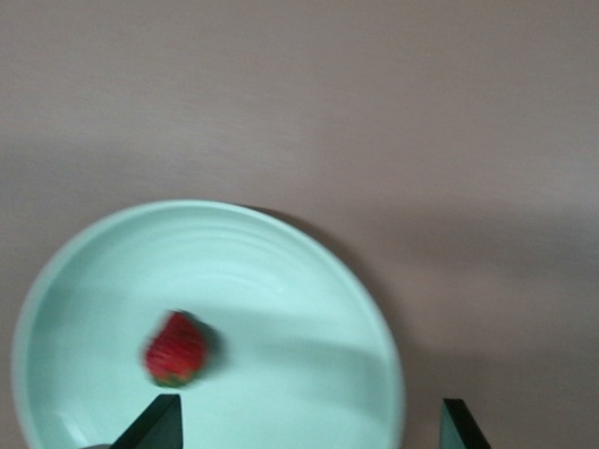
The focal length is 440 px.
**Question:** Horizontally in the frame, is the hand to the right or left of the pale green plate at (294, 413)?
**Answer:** right

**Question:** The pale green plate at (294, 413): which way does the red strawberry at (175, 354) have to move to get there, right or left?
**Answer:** right

